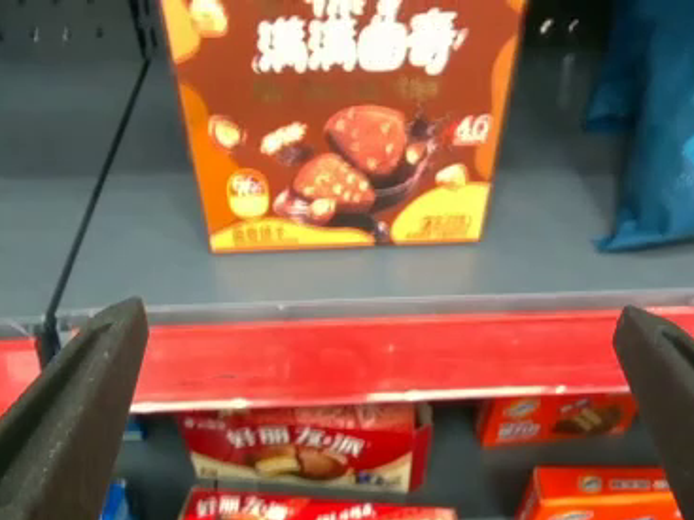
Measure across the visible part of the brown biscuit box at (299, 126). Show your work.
Actual size ~ 13.4 cm
Opposite edges: (186, 126), (502, 126)
Size in the image = 502 - 186 = 316 px
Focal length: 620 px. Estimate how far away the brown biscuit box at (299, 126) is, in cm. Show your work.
Distance from the camera = focal length * actual size / size in the image = 620 * 13.4 / 316 = 26.3 cm
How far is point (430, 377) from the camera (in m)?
0.297
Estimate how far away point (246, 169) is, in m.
0.277
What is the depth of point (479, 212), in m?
0.300
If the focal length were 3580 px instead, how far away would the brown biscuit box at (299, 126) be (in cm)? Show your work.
Distance from the camera = focal length * actual size / size in the image = 3580 * 13.4 / 316 = 151.8 cm
